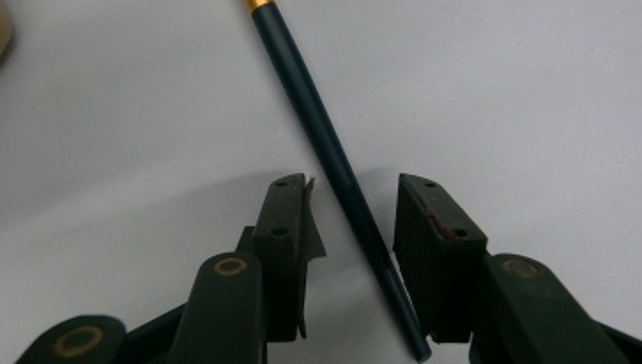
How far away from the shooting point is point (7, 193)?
0.099 meters

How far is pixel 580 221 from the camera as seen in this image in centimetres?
11.5

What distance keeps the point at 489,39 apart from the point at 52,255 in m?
0.135

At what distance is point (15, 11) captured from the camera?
10.0cm

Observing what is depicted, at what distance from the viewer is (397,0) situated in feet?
0.360

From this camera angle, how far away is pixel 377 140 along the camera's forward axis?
0.356ft

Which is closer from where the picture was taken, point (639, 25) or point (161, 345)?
point (161, 345)

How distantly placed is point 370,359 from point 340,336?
11mm

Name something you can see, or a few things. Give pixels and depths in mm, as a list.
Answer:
- white table (561, 82): 115 mm
- slim dark-handled brush (338, 163): 105 mm

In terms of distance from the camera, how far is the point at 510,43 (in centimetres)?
11.3

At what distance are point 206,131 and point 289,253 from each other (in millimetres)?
51

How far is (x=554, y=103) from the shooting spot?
0.114 meters

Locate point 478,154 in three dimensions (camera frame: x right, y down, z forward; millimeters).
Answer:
(45, -8, 112)

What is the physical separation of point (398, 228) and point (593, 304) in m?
0.074

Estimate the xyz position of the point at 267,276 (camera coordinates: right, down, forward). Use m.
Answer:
(-0.010, 0.017, 0.069)

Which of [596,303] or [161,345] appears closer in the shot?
[161,345]

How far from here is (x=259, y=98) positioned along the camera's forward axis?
10.6 centimetres
